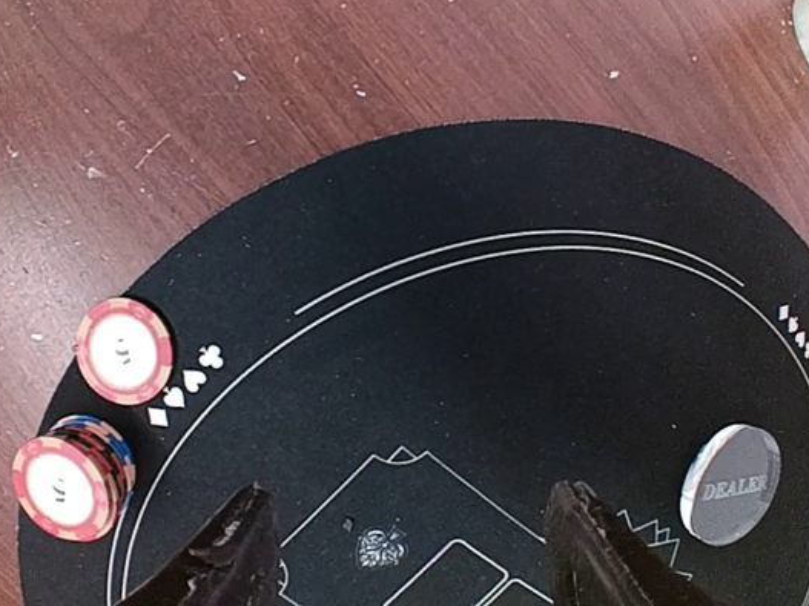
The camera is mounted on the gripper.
If the image is rotated 180 degrees, which side of the grey DEALER button near <733, 476> does the red-and-white chip near <123, 338> end up on: right or left?
Answer: right
Would tapping the red-and-white chip near <123, 338> from the right move it closer to the middle of the image?
Answer: no
